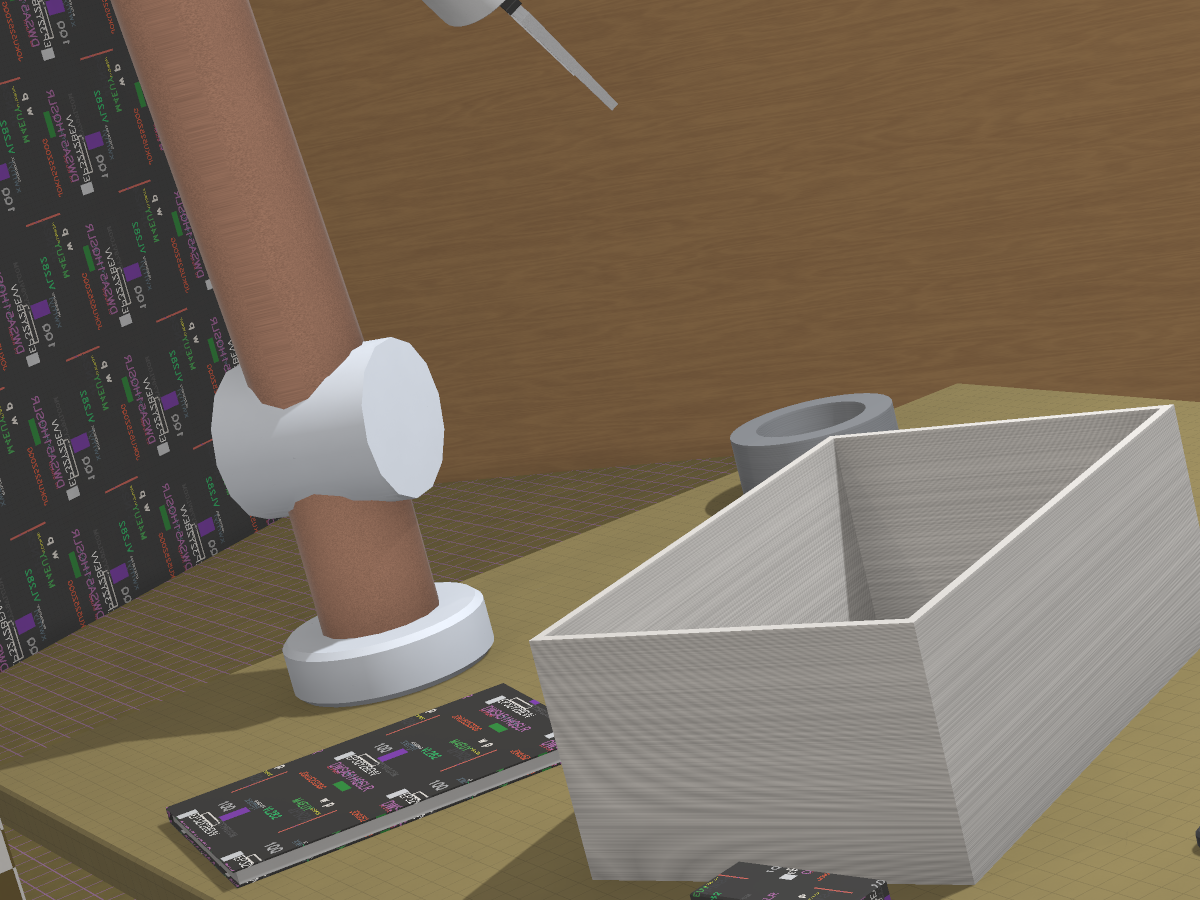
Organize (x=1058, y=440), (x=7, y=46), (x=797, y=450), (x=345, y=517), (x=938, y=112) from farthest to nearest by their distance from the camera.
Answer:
(x=7, y=46), (x=938, y=112), (x=797, y=450), (x=345, y=517), (x=1058, y=440)

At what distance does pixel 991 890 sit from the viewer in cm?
117.8

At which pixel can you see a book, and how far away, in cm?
[368, 784], 148.9 cm

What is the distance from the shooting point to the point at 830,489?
4.919ft

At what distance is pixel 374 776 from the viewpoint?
1.50 meters

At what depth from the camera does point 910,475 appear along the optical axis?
148.8 centimetres

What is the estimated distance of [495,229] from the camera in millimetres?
5453

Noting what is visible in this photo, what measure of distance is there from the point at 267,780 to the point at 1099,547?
0.49m

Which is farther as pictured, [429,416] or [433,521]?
[433,521]

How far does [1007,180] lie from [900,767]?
12.299 ft

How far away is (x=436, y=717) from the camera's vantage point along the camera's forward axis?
1574 millimetres

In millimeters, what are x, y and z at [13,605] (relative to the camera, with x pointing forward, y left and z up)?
(5149, 1083, -287)

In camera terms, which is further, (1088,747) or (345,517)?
(345,517)

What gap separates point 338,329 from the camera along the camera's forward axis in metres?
1.64

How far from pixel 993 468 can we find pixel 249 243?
454 millimetres

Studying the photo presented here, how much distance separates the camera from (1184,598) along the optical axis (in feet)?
4.56

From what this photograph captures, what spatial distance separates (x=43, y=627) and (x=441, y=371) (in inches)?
38.23

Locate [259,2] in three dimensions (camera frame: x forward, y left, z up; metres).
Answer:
(5.580, 0.682, 0.896)
